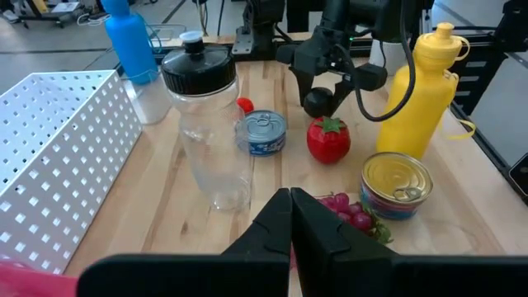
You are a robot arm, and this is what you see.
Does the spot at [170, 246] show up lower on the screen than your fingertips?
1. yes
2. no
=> 1
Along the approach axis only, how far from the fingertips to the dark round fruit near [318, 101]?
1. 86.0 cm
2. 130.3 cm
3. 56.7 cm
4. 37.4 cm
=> 4
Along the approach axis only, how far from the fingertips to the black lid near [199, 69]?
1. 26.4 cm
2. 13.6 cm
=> 2
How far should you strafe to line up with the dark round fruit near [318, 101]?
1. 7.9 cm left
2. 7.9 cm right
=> 2
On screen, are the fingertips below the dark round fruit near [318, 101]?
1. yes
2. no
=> 1
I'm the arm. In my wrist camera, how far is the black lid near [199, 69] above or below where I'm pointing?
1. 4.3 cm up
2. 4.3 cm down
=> 1
